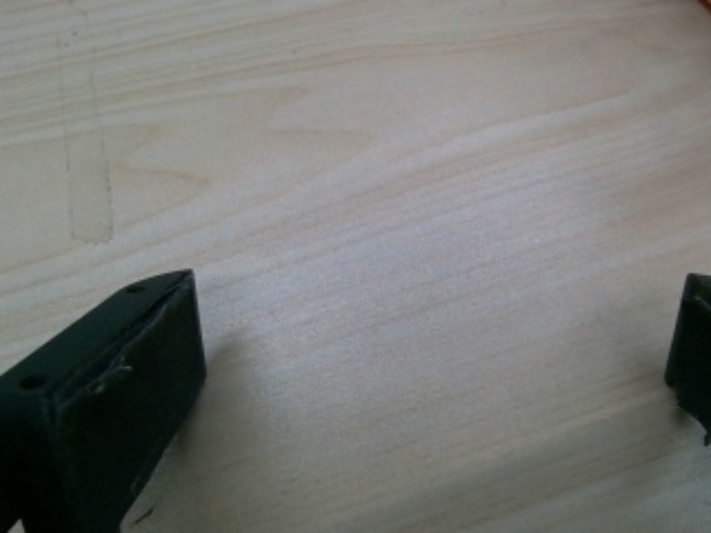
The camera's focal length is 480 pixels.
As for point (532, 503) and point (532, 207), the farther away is point (532, 207).
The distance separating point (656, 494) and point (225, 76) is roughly fourteen centimetres.
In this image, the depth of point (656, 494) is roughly eight centimetres.
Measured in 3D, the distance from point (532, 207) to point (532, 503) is six centimetres.
